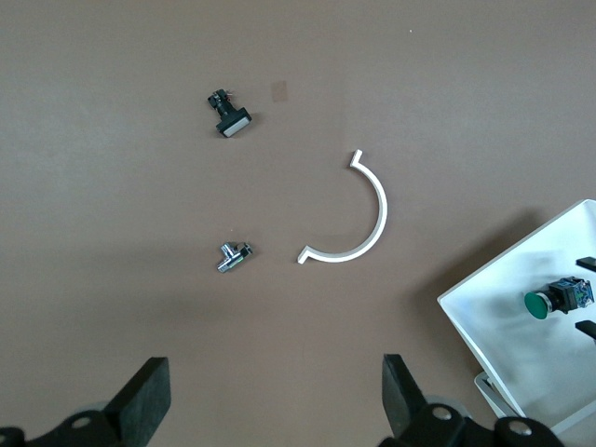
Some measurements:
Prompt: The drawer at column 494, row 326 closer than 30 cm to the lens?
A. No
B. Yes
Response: A.

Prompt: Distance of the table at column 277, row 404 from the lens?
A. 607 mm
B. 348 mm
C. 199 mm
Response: A.

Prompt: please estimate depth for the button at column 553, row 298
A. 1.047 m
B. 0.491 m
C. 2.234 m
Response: B.

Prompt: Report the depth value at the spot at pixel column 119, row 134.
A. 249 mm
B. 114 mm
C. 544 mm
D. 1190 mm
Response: C.

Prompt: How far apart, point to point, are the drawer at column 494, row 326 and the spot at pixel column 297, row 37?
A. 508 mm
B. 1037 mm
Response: A.

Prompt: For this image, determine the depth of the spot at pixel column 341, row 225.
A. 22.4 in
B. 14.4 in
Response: A.

